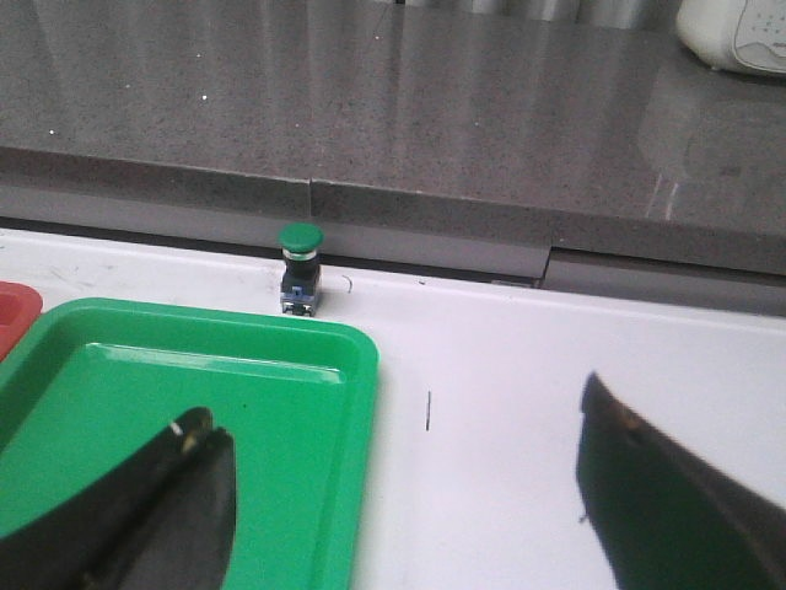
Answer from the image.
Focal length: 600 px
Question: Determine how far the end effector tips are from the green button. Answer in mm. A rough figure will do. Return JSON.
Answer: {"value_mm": 396}

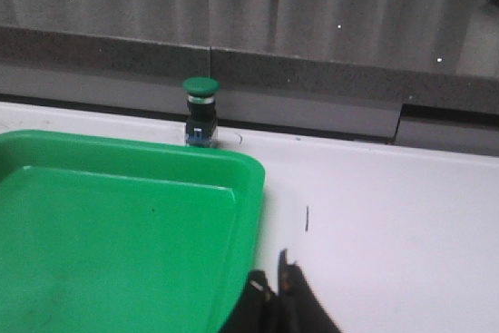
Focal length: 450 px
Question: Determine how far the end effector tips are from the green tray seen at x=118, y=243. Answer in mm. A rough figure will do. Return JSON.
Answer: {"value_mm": 265}

